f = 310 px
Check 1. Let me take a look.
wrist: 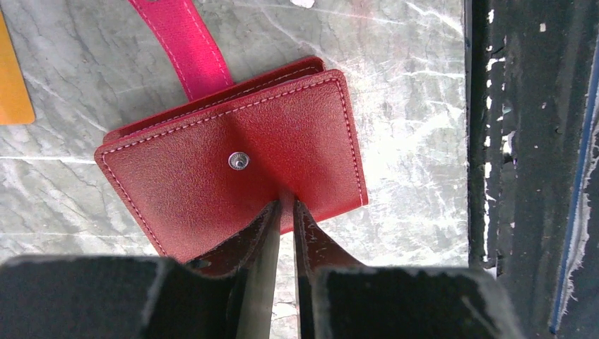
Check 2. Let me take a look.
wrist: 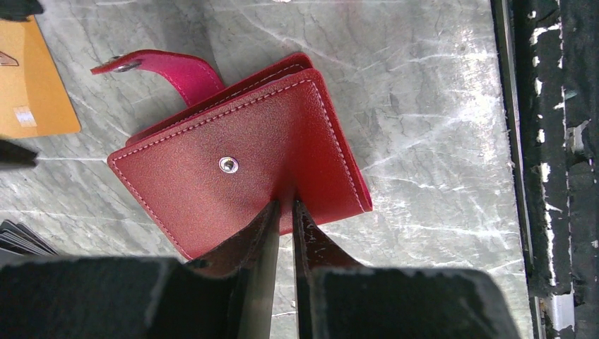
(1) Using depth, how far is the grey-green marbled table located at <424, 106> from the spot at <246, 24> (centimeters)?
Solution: 8.3
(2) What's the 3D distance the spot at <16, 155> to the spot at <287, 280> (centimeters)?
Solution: 14.7
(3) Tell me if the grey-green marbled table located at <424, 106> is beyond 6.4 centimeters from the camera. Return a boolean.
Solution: true
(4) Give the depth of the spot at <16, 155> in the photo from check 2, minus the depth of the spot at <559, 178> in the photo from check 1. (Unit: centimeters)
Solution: -10.5
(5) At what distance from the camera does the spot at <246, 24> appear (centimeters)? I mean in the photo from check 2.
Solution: 12.7
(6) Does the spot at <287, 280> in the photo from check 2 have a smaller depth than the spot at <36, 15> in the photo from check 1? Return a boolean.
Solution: false
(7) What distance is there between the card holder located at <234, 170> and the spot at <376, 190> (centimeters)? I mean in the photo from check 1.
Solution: 8.2
